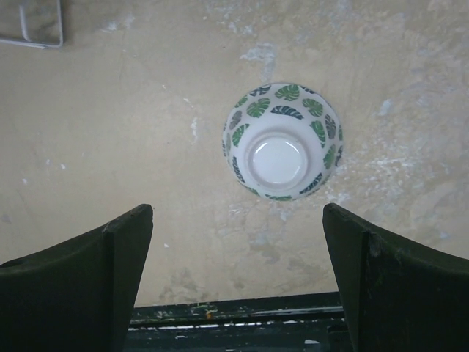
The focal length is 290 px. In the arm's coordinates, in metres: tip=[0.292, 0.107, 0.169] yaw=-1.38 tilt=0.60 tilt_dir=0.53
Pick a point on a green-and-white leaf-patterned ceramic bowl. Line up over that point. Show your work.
Green-and-white leaf-patterned ceramic bowl: at (282, 143)
Spot straight below the gripper: (266, 158)
Error right in the picture ≈ 0.013 m
Error up in the picture ≈ 0.014 m
Picture right, in the arm's axes = (cos(yaw), sin(yaw)) = (cos(-1.38), sin(-1.38)) = (0.190, -0.982)
Picture up, in the arm's axes = (-sin(yaw), cos(yaw)) = (0.982, 0.190)
Move = error right × picture right + error up × picture up = 0.013 × (0.190, -0.982) + 0.014 × (0.982, 0.190) = (0.016, -0.010) m
Goal = tip + move = (0.292, 0.107) + (0.016, -0.010) = (0.308, 0.097) m
Distance to move = √(0.016² + (-0.010)²) = 0.019 m
Lined up to begin with (within 0.02 m)? 0.019 < 0.02, so yes
